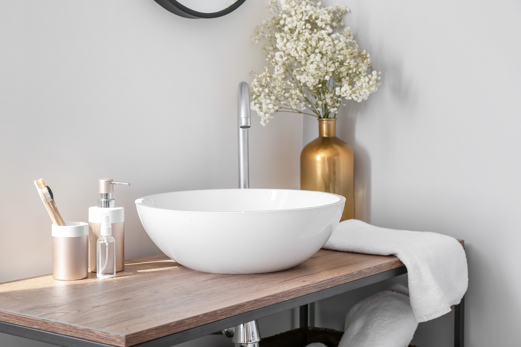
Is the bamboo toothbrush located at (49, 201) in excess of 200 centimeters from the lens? No.
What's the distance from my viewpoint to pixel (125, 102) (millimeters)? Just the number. 1498
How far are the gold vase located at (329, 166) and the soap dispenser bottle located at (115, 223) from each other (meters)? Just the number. 0.616
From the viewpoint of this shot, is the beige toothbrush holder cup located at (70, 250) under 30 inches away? No.
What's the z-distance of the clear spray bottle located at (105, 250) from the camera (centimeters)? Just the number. 127.2
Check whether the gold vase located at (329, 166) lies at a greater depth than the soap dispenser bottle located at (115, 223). Yes.
